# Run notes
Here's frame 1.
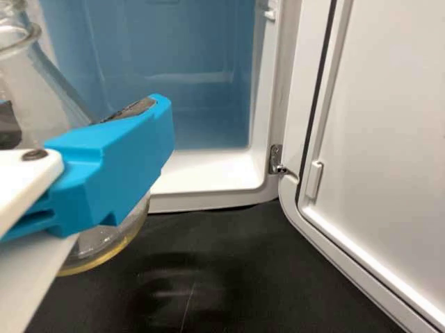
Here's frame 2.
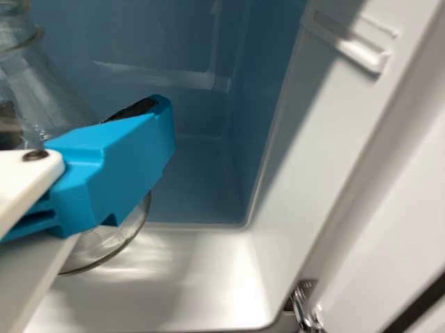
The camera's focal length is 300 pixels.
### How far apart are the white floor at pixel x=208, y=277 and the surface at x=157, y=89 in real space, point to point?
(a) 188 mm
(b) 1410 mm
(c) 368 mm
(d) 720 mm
(a) 188 mm

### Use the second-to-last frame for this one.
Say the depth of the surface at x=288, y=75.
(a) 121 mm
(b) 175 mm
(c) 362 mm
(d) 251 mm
(d) 251 mm

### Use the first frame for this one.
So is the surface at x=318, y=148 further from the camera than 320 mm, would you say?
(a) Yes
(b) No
(b) No

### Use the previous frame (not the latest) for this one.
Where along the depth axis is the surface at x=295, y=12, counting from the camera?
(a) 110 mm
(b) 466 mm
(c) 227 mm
(c) 227 mm

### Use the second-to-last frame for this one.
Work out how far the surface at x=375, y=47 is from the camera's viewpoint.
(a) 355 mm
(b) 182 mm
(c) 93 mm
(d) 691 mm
(b) 182 mm

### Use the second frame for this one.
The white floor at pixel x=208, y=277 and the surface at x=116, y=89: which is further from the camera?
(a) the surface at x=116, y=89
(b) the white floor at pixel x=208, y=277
(a) the surface at x=116, y=89

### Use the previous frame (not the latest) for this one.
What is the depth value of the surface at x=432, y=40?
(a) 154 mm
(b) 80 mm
(a) 154 mm

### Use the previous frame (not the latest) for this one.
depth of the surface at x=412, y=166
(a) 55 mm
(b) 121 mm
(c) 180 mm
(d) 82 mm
(c) 180 mm

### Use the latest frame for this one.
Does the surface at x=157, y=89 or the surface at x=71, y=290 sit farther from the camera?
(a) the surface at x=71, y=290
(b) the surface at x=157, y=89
(b) the surface at x=157, y=89

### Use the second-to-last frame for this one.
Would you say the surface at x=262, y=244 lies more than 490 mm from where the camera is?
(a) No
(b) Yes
(a) No

